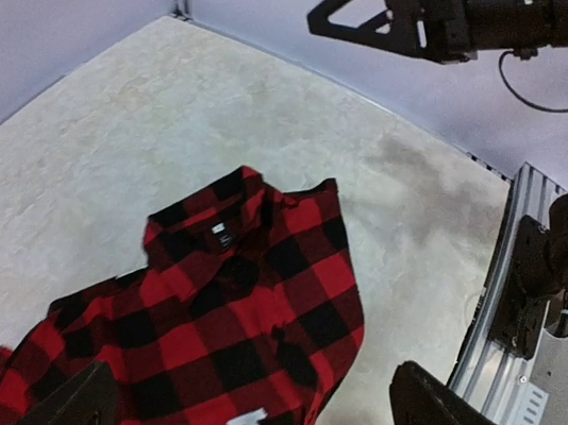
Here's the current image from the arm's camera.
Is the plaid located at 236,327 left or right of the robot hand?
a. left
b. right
a.
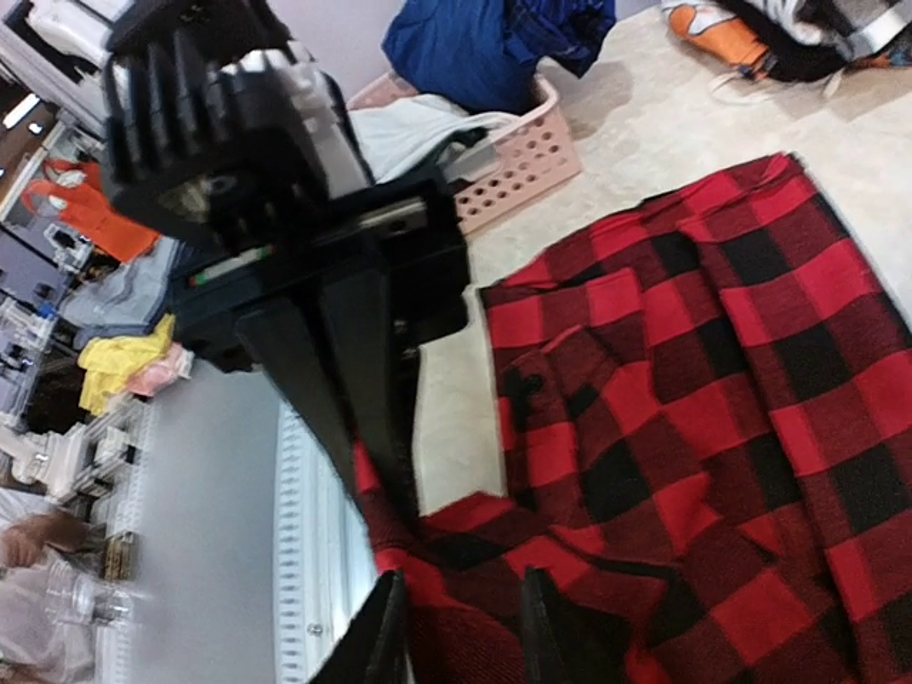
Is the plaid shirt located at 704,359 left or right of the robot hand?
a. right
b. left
a.
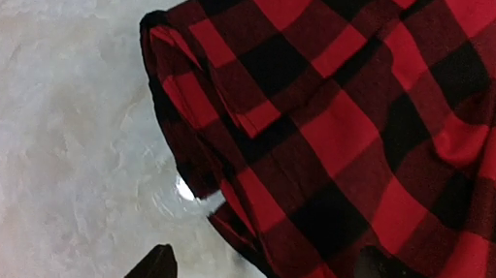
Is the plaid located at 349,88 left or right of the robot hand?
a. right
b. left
a.
